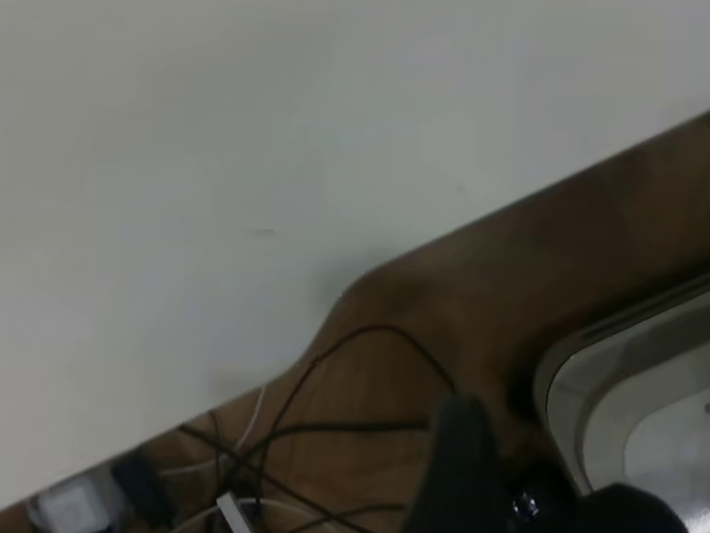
In this image, which is closer: pixel (175, 280) or pixel (633, 342)? Reply in plain English.
Answer: Looks like pixel (175, 280).
